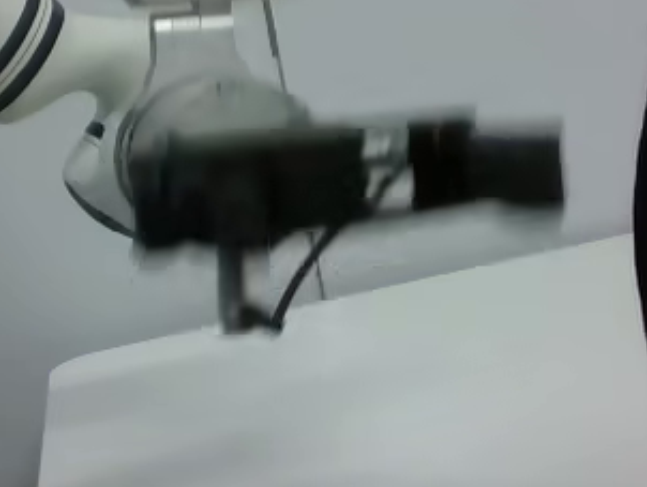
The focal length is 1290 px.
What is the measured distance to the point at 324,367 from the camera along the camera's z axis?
0.753m

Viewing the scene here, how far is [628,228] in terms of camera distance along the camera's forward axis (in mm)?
914

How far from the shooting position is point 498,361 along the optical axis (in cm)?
71.4

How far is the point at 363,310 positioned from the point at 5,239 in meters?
0.238

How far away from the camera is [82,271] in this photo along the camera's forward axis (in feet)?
2.807

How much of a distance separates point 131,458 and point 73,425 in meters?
0.074

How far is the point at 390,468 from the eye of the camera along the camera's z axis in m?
0.604

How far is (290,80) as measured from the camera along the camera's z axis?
852 millimetres

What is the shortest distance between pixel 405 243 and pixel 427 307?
0.249 ft

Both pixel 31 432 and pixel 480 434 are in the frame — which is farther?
pixel 31 432

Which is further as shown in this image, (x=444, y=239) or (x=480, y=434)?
(x=444, y=239)

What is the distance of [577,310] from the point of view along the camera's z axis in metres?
0.764

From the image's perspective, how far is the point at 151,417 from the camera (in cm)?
72.3

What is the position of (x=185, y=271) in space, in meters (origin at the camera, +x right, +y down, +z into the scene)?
(-0.092, 0.019, 0.866)

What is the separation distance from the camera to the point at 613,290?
785 mm

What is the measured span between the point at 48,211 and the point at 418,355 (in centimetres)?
26.8

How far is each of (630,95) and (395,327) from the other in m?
0.245

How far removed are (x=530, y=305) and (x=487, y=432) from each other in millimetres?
181

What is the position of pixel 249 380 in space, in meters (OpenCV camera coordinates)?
(-0.043, 0.079, 0.755)

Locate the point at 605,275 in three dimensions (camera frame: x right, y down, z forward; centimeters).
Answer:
(17.5, 2.0, 81.8)
